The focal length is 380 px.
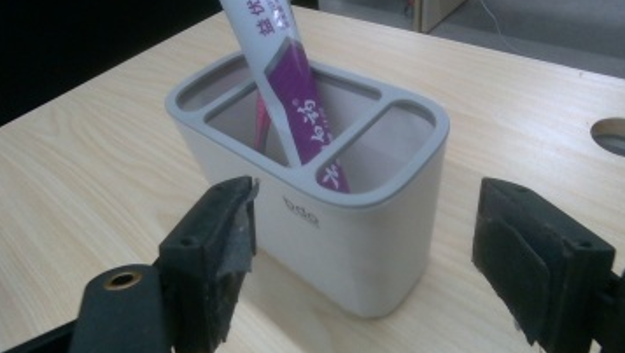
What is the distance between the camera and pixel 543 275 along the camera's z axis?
69 mm

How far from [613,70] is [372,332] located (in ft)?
5.374

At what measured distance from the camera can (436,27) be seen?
1.764 m

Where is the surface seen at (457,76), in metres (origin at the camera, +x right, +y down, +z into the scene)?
(0.150, -0.104, 0.385)

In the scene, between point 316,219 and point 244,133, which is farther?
point 244,133

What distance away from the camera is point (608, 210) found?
0.251 metres

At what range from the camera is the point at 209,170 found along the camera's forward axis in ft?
0.735

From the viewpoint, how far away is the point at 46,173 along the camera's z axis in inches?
14.70

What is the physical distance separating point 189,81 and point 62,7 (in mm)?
431

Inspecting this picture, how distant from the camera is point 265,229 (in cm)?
22.7

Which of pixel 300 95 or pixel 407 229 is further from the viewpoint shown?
pixel 300 95

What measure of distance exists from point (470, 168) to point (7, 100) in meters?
0.579

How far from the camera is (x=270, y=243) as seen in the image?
239 millimetres

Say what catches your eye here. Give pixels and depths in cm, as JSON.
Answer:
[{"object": "holder", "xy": [345, 229], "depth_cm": 15.6}]

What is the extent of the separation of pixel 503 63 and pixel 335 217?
1.090 feet

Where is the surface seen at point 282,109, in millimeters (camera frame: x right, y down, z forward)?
(-16, -36, 206)

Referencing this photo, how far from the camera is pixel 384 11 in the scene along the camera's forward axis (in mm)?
1959

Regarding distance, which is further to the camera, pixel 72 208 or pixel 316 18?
pixel 316 18
